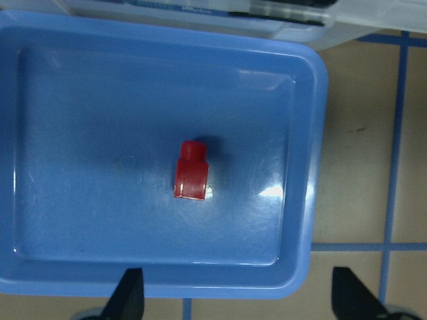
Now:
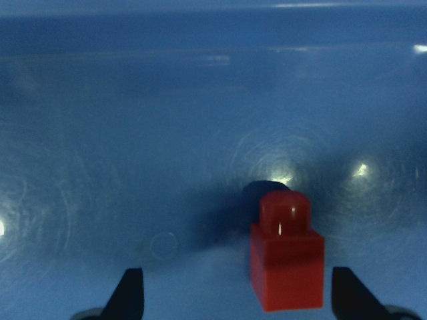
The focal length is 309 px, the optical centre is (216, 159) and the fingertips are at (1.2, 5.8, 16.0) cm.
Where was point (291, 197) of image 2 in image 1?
[199, 143]
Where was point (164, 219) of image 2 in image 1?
[130, 148]
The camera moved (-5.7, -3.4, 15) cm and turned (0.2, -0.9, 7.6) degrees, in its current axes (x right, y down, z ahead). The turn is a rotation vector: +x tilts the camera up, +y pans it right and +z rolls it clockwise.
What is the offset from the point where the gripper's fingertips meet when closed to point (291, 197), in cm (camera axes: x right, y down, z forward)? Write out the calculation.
Same point in image 1: (199, 143)
Lens distortion: small
Corrected for the turn = (199, 143) rotated by (-0.2, 0.9, -7.6) degrees = (202, 146)
Parallax in x = 202 - 291 = -89 px
Pixels from centre = 202 - 216 = -14 px
Depth = (focal length * move right - pixels from centre * move ahead) / parallax = (309 * (-5.7) - (-14) * 15) / (-89) = (-1761.3 - (-210)) / (-89) = -1551.3 / (-89) = 17.4 cm
Right of the camera = (x - centre x) * depth / focal length = (291 - 216) * 17.4 / 309 = 4.2 cm
Down from the camera = (y - centre y) * depth / focal length = (197 - 159) * 17.4 / 309 = 2.1 cm
Offset = (right, down, depth) - fingertips = (4.2, 2.1, 17.4) - (1.2, 5.8, 16.0) = (3.0, -3.7, 1.4) cm
Between the fingers? no
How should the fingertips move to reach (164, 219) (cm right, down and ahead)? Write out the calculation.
Same point in image 1: (130, 148)
Lens distortion: small
Corrected for the turn = (130, 148) rotated by (-0.2, 0.9, -7.6) degrees = (135, 160)
Parallax in y = 160 - 219 = -59 px
Pixels from centre = 160 - 159 = 1 px
Depth = (focal length * move down - pixels from centre * move ahead) / parallax = (309 * (-3.4) - 1 * 15) / (-59) = (-1050.6 - 15) / (-59) = -1065.6 / (-59) = 18.1 cm
Right of the camera = (x - centre x) * depth / focal length = (164 - 216) * 18.1 / 309 = -3.0 cm
Down from the camera = (y - centre y) * depth / focal length = (219 - 159) * 18.1 / 309 = 3.5 cm
Offset = (right, down, depth) - fingertips = (-3.0, 3.5, 18.1) - (1.2, 5.8, 16.0) = (-4.2, -2.3, 2.1) cm
Between the fingers? no
